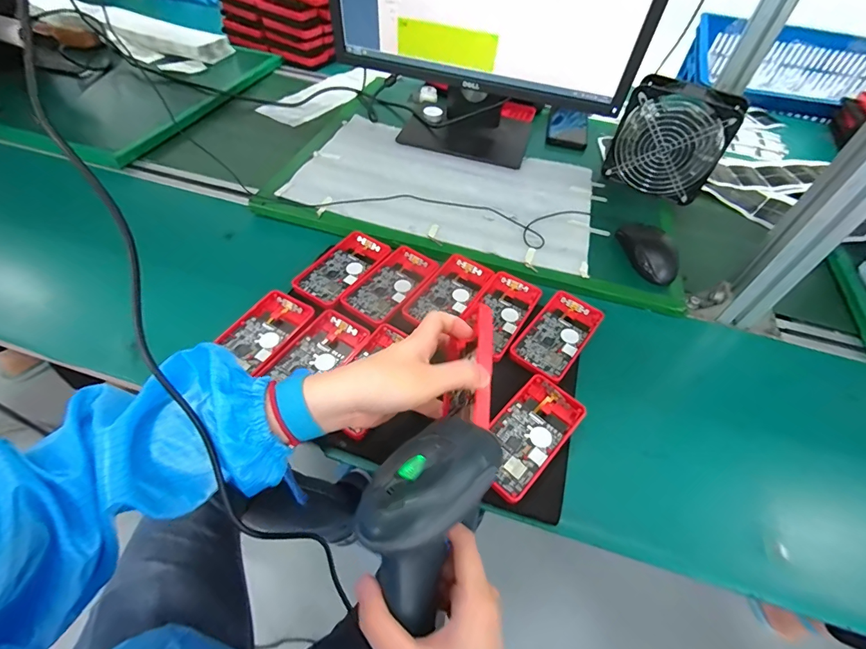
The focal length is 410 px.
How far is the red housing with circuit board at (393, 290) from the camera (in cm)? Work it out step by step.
Edge pixels: (419, 252), (355, 317)
Actual span ≈ 10.9 cm
Span in pixels = √((419 − 355)² + (317 − 252)²) = 91 px
Depth = focal length × actual span ÷ span in pixels = 410 × 10.9 ÷ 91 = 49.1 cm
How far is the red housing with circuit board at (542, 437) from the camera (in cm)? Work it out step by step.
Edge pixels: (567, 393), (493, 489)
Actual span ≈ 11.3 cm
Span in pixels = √((567 − 493)² + (489 − 393)²) = 121 px
Depth = focal length × actual span ÷ span in pixels = 410 × 11.3 ÷ 121 = 38.3 cm
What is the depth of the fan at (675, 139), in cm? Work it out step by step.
Edge pixels: (697, 84), (648, 194)
Actual span ≈ 17.9 cm
Span in pixels = √((697 − 648)² + (194 − 84)²) = 120 px
Depth = focal length × actual span ÷ span in pixels = 410 × 17.9 ÷ 120 = 61.2 cm
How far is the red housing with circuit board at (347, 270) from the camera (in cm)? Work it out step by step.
Edge pixels: (305, 299), (372, 237)
Actual span ≈ 11.3 cm
Span in pixels = √((372 − 305)² + (299 − 237)²) = 91 px
Depth = focal length × actual span ÷ span in pixels = 410 × 11.3 ÷ 91 = 50.9 cm
